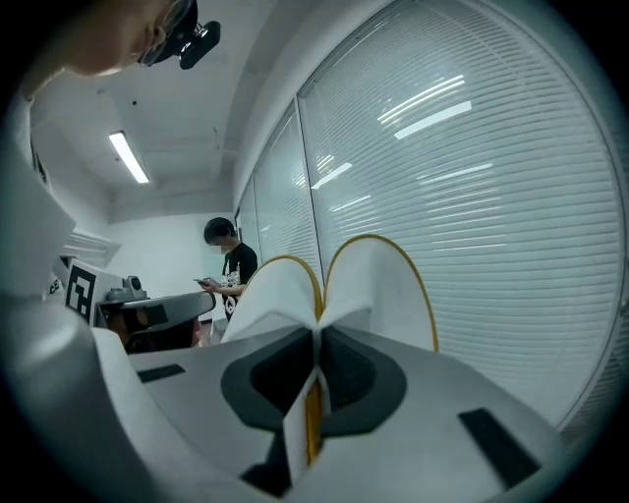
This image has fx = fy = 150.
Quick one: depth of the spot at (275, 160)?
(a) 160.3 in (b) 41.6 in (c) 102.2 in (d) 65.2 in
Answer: (b)
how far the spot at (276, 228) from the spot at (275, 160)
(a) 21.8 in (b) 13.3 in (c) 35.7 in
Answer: (a)
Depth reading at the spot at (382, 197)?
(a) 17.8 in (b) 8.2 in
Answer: (a)
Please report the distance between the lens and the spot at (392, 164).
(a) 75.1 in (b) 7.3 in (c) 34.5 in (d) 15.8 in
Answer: (d)
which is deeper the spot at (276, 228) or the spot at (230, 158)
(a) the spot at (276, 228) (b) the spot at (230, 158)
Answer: (b)
